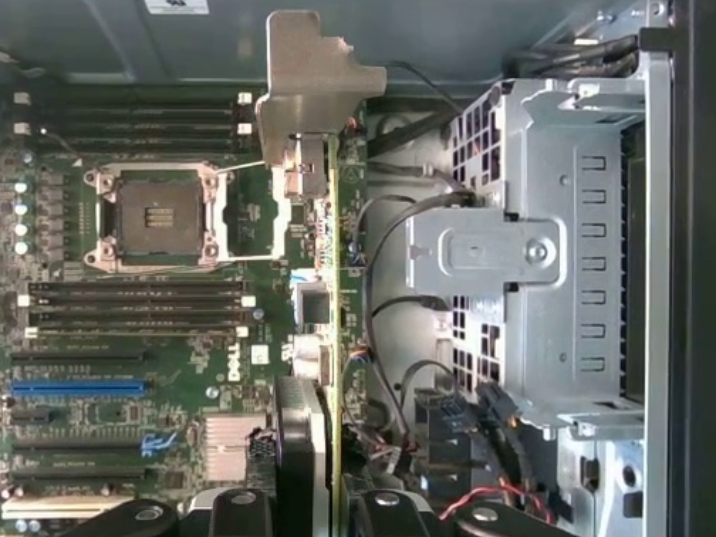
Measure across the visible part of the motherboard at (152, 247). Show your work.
Physical span ≈ 28.9 cm
Opposite edges: (136, 86), (178, 505)
Span in the image = sqrt((178 - 136)^2 + (505 - 86)^2) = 421 px
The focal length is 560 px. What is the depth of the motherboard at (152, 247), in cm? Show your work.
Distance from the camera = focal length * physical span / span in the image = 560 * 28.9 / 421 = 38.4 cm
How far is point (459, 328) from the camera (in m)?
0.384
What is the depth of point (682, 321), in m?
0.247
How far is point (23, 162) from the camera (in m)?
0.378
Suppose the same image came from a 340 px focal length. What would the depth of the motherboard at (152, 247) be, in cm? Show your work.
Distance from the camera = focal length * physical span / span in the image = 340 * 28.9 / 421 = 23.3 cm
